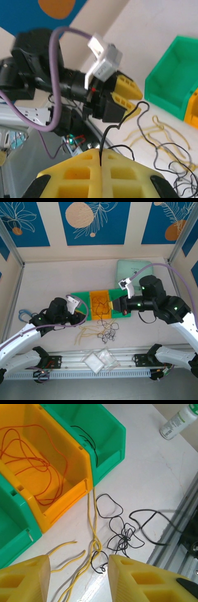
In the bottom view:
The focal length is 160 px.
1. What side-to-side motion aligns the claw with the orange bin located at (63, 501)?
0.021 m to the left
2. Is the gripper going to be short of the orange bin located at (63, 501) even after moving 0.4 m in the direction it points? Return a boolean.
False
